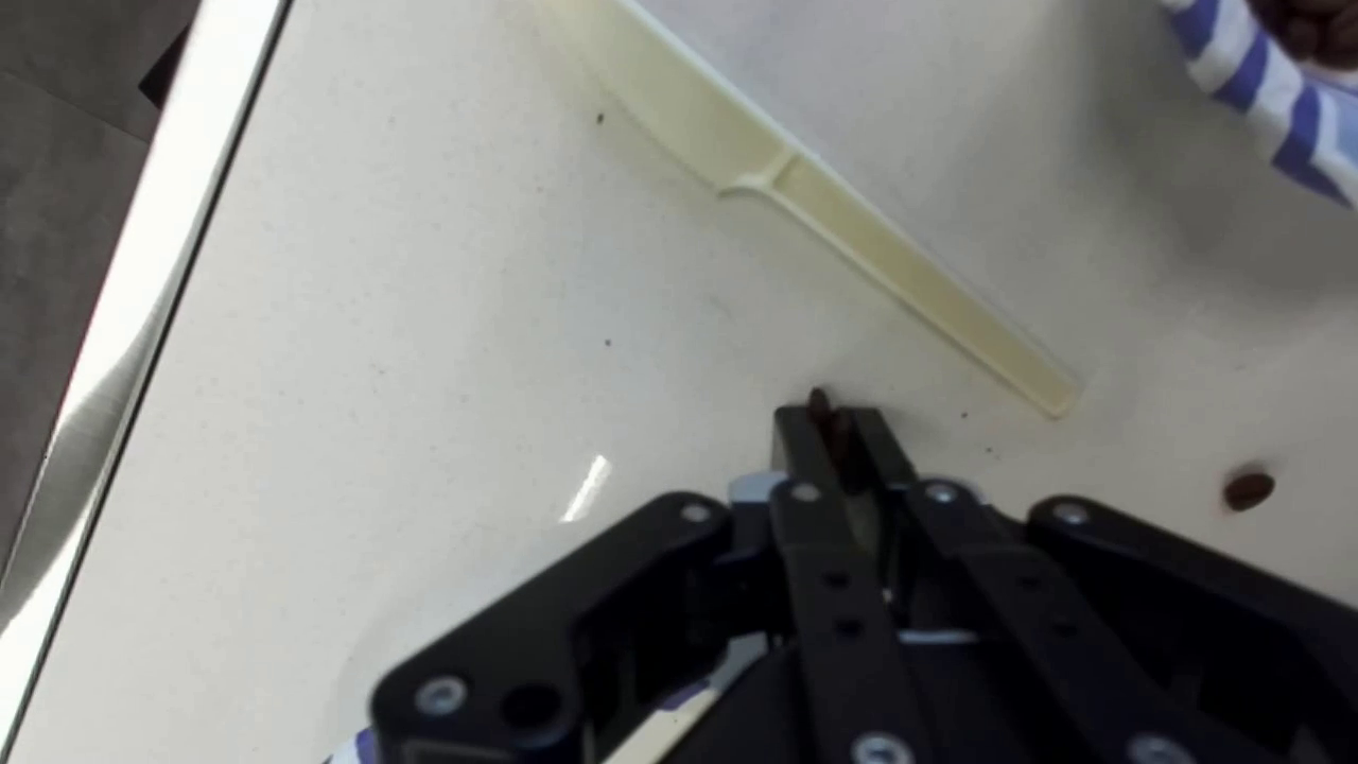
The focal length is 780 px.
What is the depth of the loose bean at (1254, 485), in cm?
17.3
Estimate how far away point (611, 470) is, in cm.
17.3
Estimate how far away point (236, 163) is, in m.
0.152
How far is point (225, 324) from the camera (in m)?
0.161
